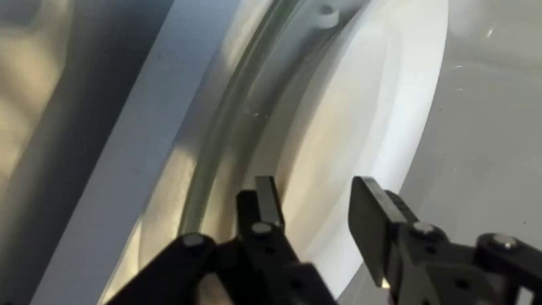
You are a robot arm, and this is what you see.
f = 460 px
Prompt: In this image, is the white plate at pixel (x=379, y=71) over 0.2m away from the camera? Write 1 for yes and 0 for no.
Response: 1

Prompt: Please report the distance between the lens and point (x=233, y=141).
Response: 0.16m

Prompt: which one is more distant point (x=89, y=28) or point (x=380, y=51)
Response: point (x=380, y=51)

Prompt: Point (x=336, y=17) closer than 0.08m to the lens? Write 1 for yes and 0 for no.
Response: 0

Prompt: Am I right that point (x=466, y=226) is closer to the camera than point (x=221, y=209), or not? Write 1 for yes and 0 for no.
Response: 0

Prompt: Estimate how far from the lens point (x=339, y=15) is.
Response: 0.19m

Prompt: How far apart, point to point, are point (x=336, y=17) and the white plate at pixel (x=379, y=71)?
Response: 0.07m

